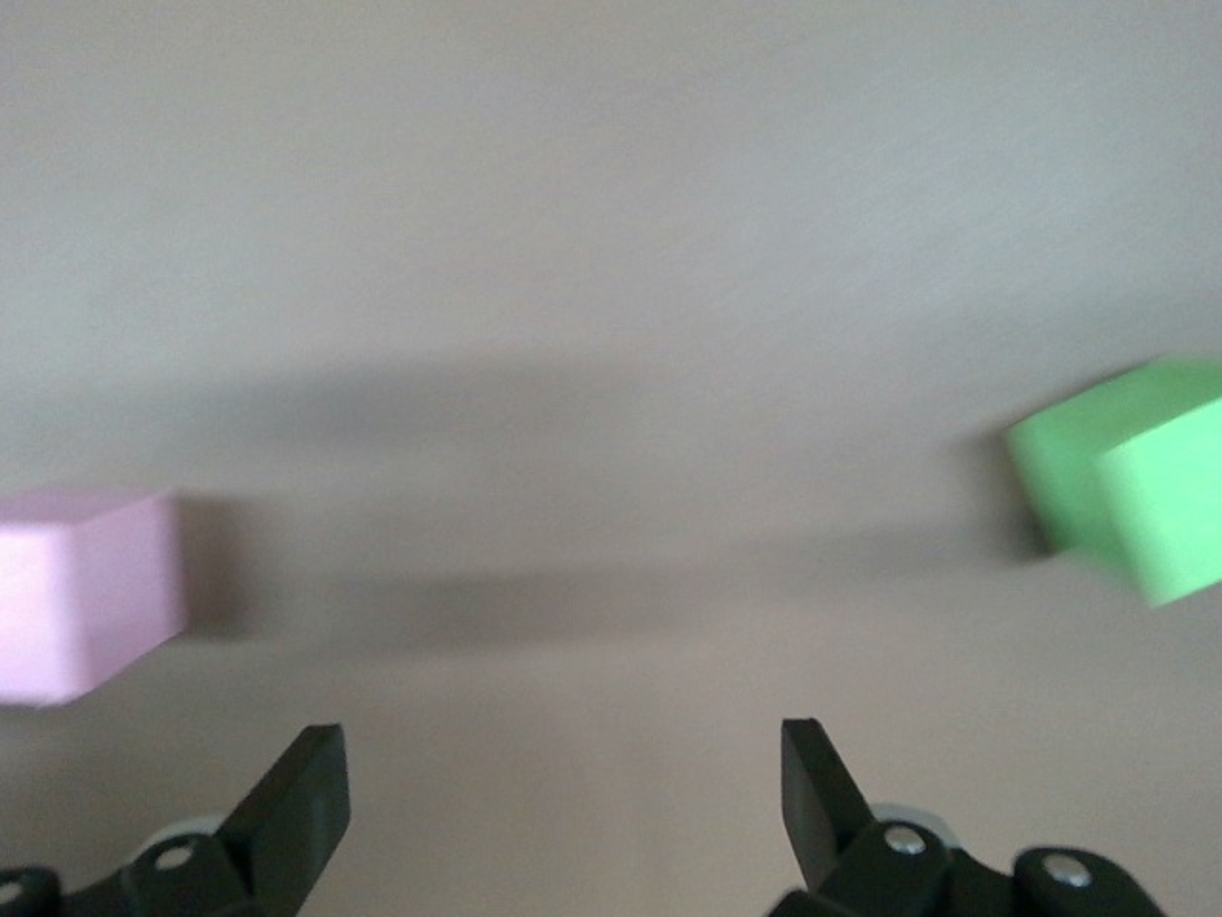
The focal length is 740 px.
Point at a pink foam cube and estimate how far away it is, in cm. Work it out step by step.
Pixel: (86, 589)
Edges: (92, 491), (92, 688)
Span in the image = 688 - 491 = 197 px
Real span: about 7.6 cm
Depth = focal length * real span / span in the image = 740 * 7.6 / 197 = 28.5 cm
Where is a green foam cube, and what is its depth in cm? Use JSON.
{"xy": [1125, 480], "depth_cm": 23.5}
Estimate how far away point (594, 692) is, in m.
0.315
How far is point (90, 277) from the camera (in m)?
0.287
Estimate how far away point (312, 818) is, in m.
0.130
